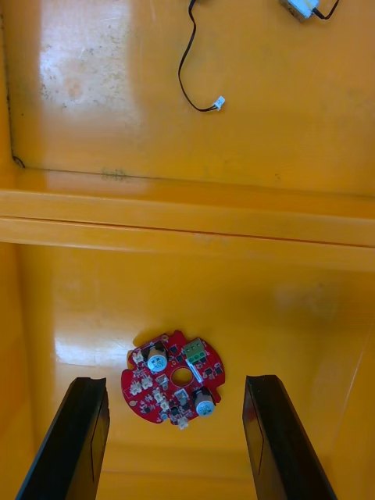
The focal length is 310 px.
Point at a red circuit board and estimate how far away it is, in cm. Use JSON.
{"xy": [210, 372], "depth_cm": 27.2}
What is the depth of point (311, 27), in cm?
19.4
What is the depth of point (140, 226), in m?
0.171
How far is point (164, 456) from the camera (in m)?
0.313
